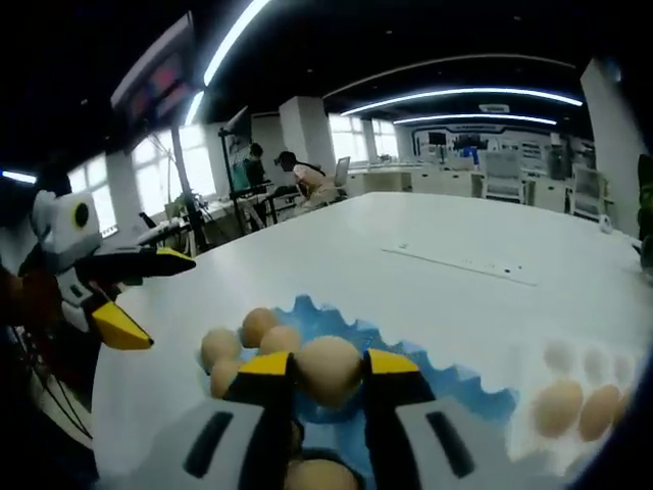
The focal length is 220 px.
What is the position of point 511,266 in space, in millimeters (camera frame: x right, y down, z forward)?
(295, 24, 253)

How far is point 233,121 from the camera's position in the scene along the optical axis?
4.848ft

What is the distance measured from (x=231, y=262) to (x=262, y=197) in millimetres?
1786

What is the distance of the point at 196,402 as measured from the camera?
0.137 metres

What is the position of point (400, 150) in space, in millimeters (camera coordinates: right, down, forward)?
(2143, -3073, 5700)

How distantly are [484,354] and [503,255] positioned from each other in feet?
0.784

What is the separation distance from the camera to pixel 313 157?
3.952 meters

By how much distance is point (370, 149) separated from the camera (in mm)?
5493

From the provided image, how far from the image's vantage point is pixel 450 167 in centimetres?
205.6

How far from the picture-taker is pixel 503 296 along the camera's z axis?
0.203m

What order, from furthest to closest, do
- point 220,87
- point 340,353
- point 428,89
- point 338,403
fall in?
point 428,89, point 220,87, point 340,353, point 338,403

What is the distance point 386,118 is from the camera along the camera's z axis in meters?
5.306

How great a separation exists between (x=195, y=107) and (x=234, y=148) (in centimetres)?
207.9

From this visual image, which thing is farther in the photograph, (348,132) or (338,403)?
(348,132)

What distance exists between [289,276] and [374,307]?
168 millimetres

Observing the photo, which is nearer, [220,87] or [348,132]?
[220,87]

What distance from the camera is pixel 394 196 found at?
0.911 m

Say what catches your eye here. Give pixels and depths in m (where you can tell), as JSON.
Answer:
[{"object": "egg", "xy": [329, 371], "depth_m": 0.101}, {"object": "white tray", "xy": [571, 359]}]
